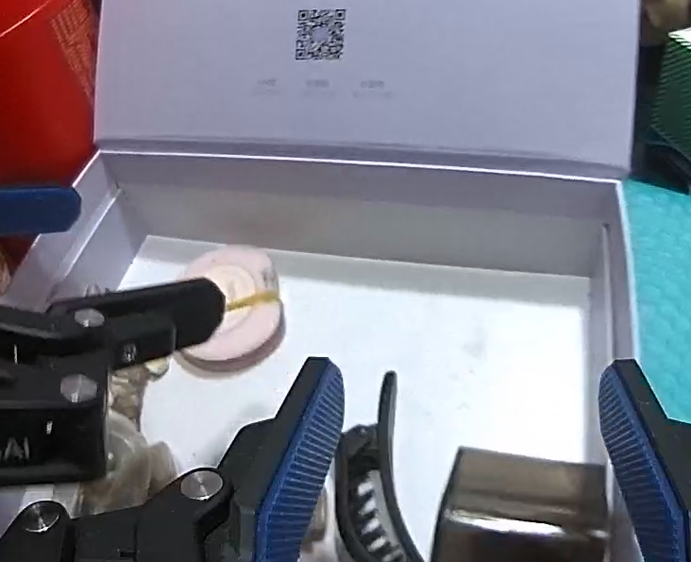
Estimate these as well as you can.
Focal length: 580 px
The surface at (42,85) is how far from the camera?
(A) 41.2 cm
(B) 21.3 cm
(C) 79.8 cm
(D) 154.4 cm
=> B
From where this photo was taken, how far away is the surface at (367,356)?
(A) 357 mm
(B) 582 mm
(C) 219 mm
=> C
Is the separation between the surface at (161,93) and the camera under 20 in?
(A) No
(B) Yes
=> B
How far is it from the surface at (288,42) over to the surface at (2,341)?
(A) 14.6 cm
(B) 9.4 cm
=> A
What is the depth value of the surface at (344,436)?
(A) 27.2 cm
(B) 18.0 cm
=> B
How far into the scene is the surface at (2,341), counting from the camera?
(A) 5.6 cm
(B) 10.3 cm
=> B
